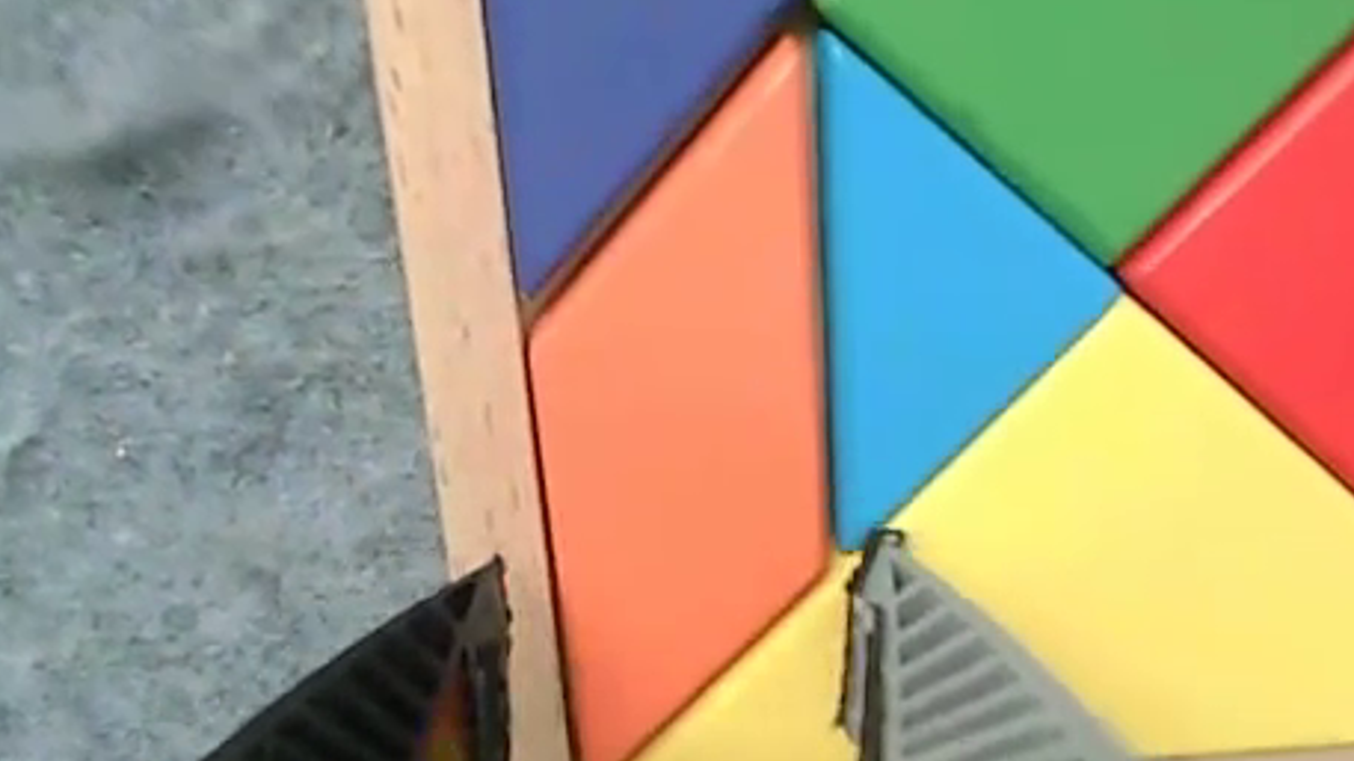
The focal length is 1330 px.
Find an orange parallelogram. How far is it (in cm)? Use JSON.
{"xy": [671, 413], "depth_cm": 12.0}
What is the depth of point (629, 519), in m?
0.124
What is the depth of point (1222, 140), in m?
0.108
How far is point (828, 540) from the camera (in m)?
0.125
